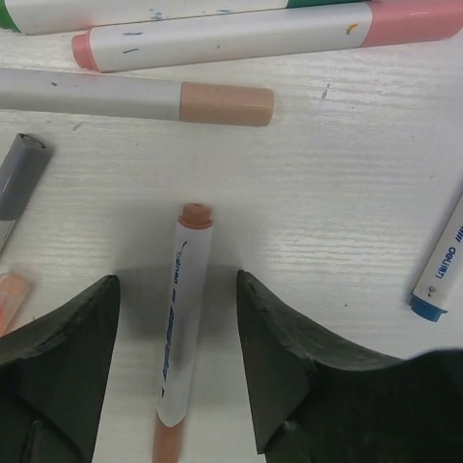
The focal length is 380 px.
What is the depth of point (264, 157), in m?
0.136
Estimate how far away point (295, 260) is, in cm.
14.7
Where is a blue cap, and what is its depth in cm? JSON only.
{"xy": [430, 313], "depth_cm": 14.5}
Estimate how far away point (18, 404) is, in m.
0.061
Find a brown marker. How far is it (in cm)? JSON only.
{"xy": [194, 227], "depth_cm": 13.6}
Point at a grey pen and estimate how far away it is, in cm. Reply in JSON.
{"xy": [22, 168], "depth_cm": 13.0}
